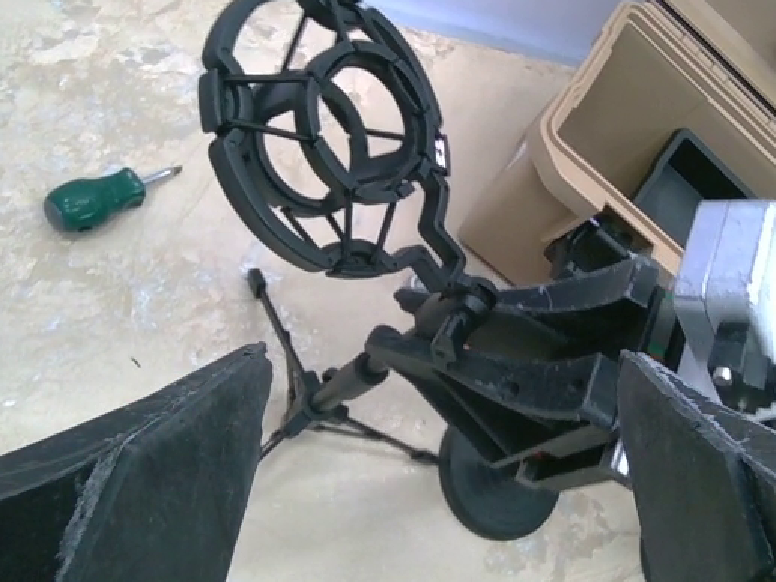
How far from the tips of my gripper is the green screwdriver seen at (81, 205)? Approx. 36.9 centimeters.
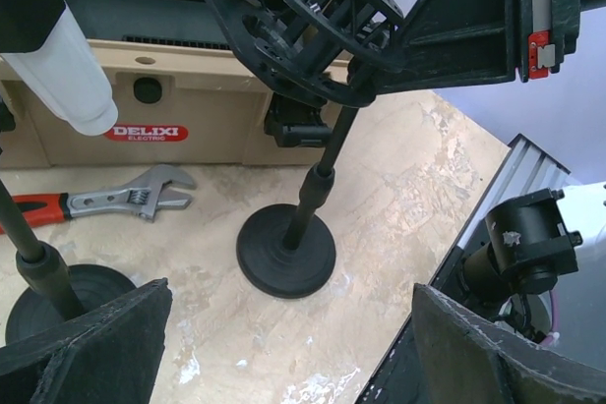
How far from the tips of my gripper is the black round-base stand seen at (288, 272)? Approx. 29.6 centimeters.
